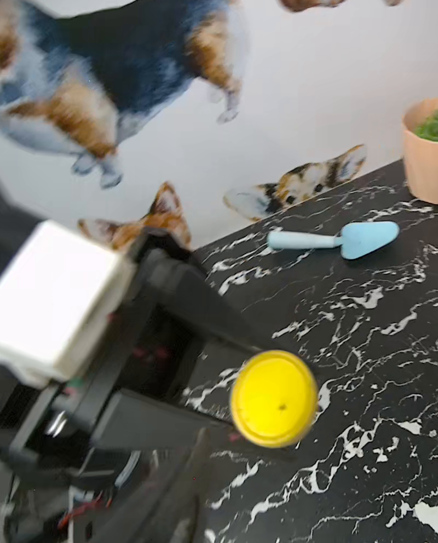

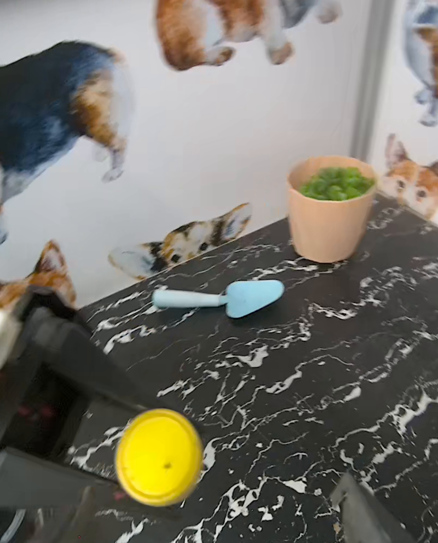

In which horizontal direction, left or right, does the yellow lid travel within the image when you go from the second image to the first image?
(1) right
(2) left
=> (1) right
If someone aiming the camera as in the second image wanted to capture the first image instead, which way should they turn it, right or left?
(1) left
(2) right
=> (1) left
